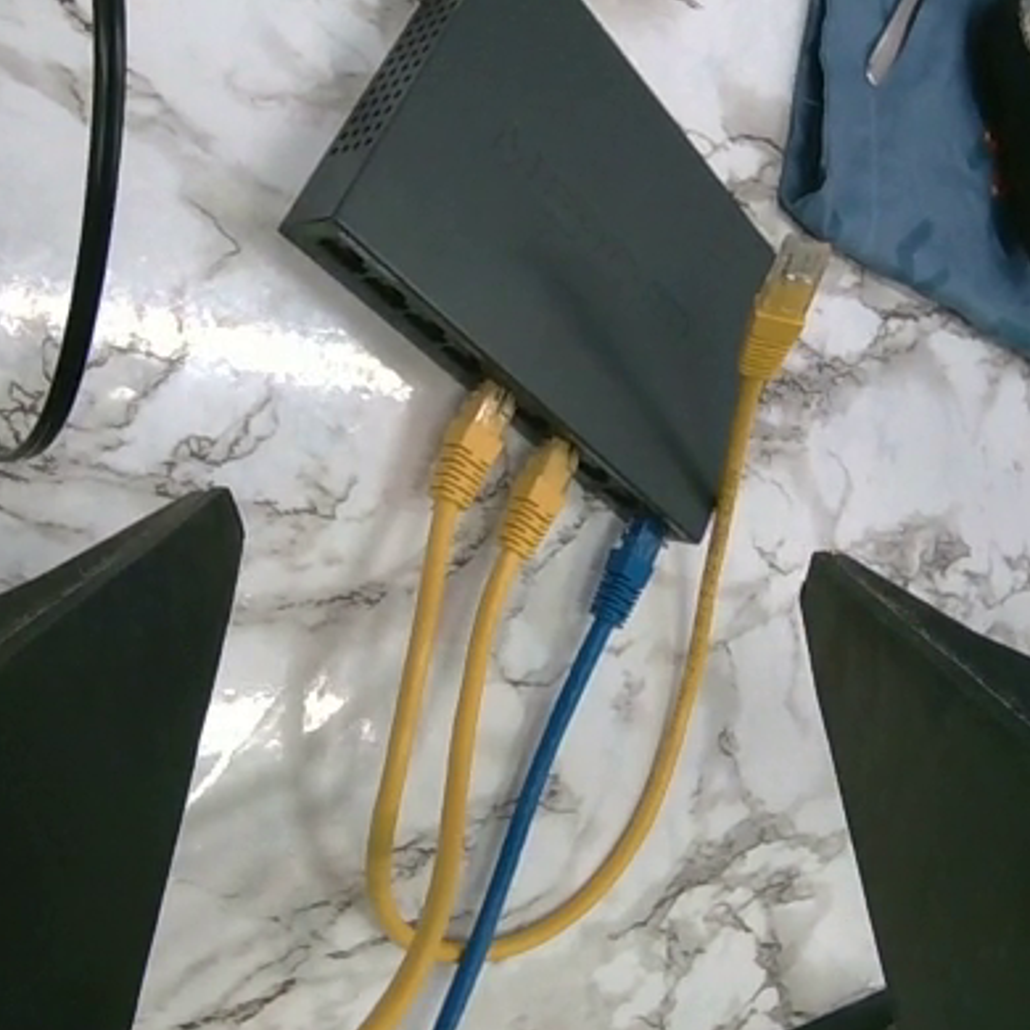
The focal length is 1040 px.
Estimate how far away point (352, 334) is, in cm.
26.3
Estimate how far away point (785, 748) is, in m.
0.409
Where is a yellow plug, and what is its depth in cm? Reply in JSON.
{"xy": [798, 268], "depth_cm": 25.5}
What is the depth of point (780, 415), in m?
0.394
